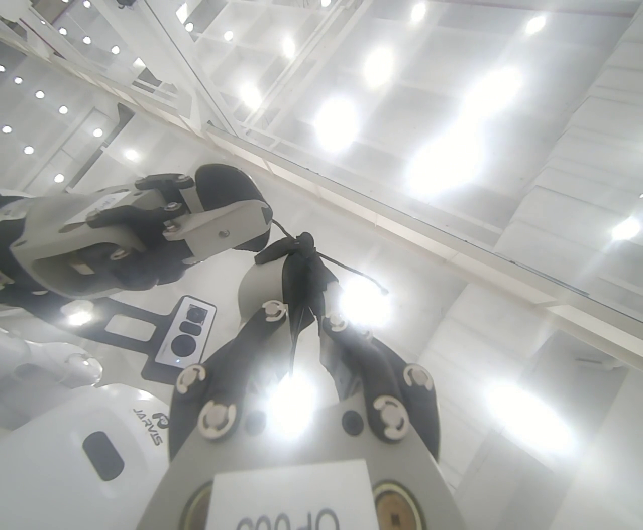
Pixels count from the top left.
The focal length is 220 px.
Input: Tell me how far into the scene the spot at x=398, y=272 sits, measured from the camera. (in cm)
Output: 322.3
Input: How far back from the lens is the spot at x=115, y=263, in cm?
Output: 12.7
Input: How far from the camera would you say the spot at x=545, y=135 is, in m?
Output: 2.725
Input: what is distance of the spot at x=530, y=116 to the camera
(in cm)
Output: 282.6
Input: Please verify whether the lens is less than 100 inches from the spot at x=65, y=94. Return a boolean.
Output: False
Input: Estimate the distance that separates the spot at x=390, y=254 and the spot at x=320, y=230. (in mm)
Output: 1139
